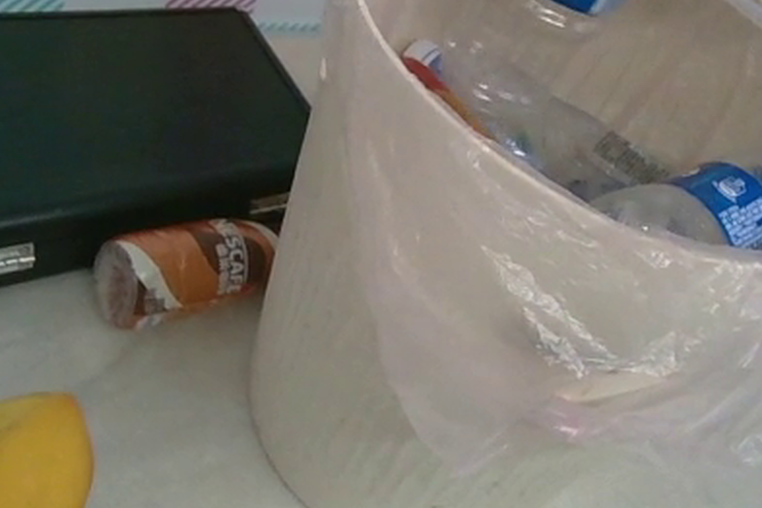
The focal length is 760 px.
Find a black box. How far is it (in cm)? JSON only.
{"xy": [47, 125], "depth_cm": 48.4}
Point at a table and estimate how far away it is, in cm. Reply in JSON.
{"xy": [144, 454], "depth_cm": 42.5}
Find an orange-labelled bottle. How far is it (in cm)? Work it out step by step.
Location: (183, 266)
Edge pixels: (175, 226), (198, 308)
Size in the image = √((198 − 175)² + (308 − 226)²) = 85 px
Physical size ≈ 5.1 cm
Distance from the camera = focal length × physical size ÷ size in the image = 760 × 5.1 ÷ 85 = 45.6 cm
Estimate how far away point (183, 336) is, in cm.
48.8
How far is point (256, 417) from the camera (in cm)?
45.1
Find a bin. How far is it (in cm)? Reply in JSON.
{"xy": [367, 415], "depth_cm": 34.8}
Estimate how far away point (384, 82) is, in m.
0.27
